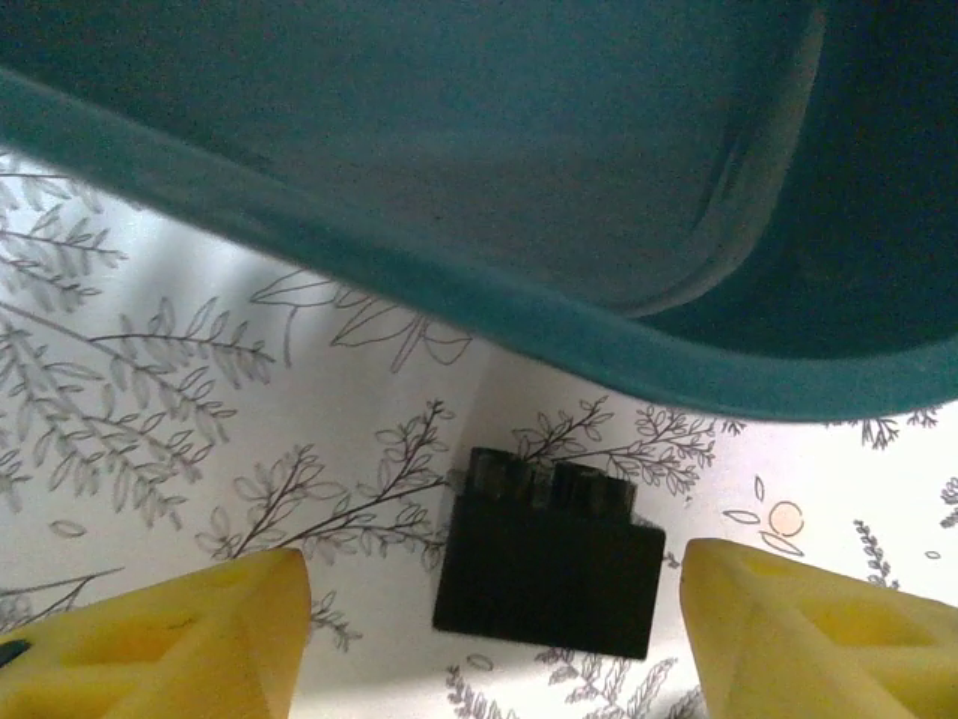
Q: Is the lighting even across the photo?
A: No, it's uneven, with bright and dark areas.
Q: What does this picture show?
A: A black toy brick sits between two yellow gripper fingers on a white surface with a leafy print, next to a teal container.
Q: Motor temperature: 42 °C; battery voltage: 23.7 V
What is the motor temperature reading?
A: 42 °C
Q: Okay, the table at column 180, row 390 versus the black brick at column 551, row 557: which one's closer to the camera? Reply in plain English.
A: The black brick is closer.
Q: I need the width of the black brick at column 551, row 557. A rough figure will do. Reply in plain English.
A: 3 cm wide.
